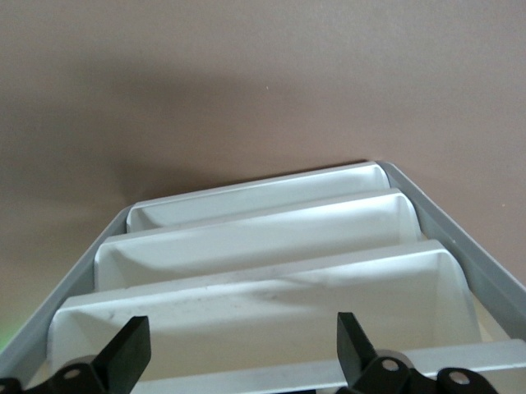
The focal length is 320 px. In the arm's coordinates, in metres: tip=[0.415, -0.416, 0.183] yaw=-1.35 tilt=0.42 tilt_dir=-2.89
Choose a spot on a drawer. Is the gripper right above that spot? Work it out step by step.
Drawer: pixel (263, 309)
Spot straight below the gripper: (247, 275)
Error right in the image ~ 0.009 m
Error up in the image ~ -0.023 m
Image right, in the arm's axes = (cos(yaw), sin(yaw)) = (cos(-1.35), sin(-1.35)) = (0.219, -0.976)
Image up, in the arm's axes = (-sin(yaw), cos(yaw)) = (0.976, 0.219)
Move = error right * image right + error up * image up = 0.009 * (0.219, -0.976) + (-0.023) * (0.976, 0.219) = (-0.020, -0.014) m
Goal = tip + move = (0.415, -0.416) + (-0.020, -0.014) = (0.395, -0.430) m
Distance to move = sqrt((-0.020)**2 + (-0.014)**2) = 0.024 m
Lined up (within 0.02 m)? 0.024 >= 0.02, so no
